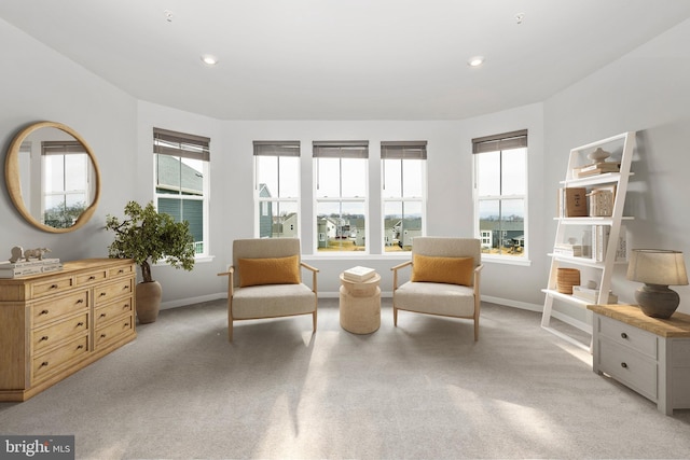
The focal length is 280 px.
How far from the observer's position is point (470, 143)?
4219 millimetres

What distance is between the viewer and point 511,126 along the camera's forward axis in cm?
389

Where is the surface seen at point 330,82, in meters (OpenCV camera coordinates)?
(-0.16, -1.65, 3.15)

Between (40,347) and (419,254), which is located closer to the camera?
(40,347)

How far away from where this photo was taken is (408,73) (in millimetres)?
2971

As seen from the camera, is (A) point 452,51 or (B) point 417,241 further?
(B) point 417,241

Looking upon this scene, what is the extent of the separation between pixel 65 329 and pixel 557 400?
360cm

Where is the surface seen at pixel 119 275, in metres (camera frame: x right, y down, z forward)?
(-2.18, 0.44, 2.72)

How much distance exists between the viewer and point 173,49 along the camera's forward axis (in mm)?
2551

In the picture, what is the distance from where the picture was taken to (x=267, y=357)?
2.49 m

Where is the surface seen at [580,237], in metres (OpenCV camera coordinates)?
(2.69, 0.09, 3.22)

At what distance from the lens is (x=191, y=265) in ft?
10.9

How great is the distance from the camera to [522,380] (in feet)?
6.87

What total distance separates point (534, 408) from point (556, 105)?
11.3 feet

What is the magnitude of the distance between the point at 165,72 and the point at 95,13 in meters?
0.85

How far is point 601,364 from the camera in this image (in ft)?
7.06

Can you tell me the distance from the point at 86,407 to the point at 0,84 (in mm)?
2622

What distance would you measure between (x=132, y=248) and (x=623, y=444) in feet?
13.4

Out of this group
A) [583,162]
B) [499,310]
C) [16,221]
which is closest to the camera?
[16,221]

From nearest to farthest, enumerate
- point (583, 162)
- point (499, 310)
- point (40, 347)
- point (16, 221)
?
point (40, 347) < point (16, 221) < point (583, 162) < point (499, 310)

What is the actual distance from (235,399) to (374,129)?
3.82m

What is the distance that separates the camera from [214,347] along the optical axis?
8.83 ft

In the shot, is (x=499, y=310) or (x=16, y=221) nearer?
(x=16, y=221)
